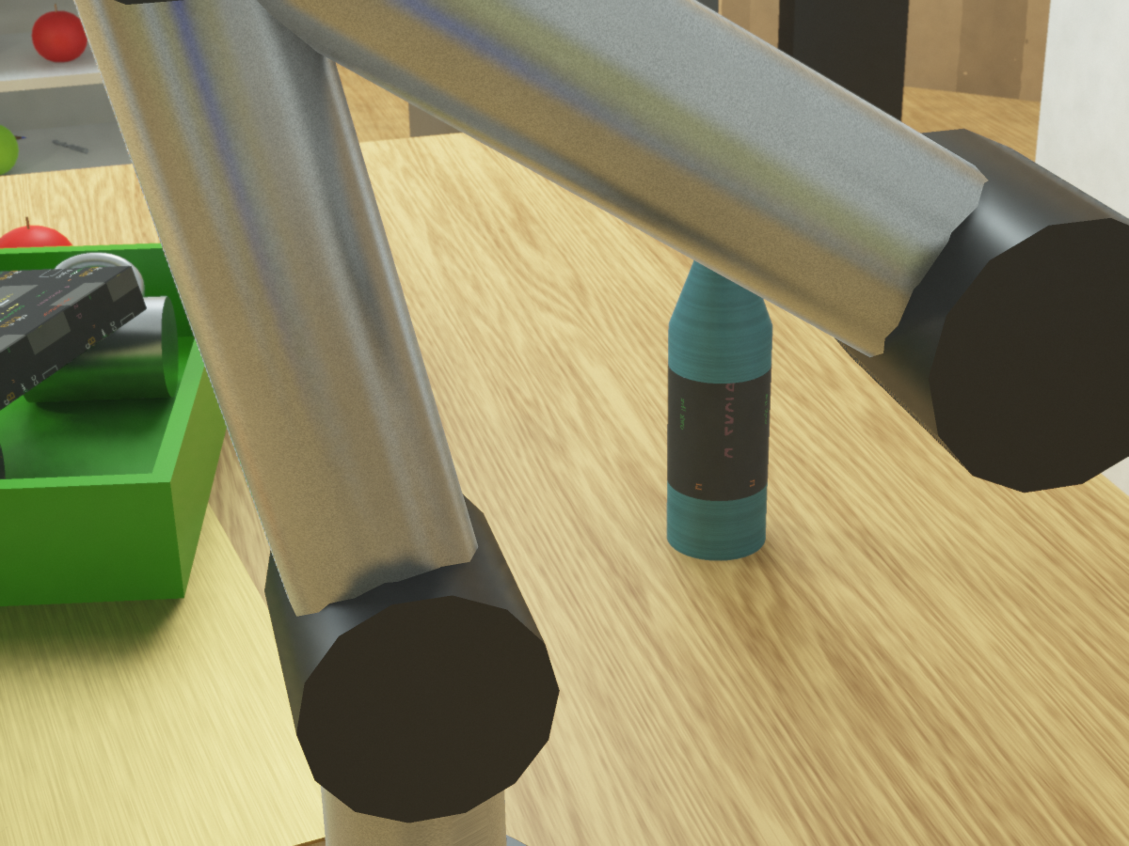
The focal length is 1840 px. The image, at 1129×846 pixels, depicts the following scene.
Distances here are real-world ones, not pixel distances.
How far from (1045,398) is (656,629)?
0.455 m

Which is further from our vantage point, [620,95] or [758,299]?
[758,299]

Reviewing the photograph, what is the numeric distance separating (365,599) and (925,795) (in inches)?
14.03

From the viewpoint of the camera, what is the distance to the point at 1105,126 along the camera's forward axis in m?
2.291

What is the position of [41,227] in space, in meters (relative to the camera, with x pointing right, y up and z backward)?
(-0.415, 0.156, -1.463)

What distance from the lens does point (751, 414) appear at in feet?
3.455

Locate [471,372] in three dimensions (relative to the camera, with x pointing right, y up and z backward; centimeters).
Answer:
(-6.8, 3.7, -134.5)

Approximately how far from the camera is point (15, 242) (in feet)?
4.726

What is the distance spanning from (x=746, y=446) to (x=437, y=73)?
20.90 inches

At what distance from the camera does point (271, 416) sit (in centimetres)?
62.0

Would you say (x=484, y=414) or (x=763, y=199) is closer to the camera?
(x=763, y=199)

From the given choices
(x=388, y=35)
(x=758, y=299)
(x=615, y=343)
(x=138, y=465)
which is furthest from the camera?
(x=615, y=343)

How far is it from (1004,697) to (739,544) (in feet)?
0.640

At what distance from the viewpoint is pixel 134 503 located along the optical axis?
1028mm

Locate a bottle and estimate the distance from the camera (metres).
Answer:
[718, 418], 1.049 metres

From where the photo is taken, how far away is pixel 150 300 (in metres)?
1.278

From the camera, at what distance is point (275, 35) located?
0.566 m

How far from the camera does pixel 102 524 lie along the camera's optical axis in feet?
3.387
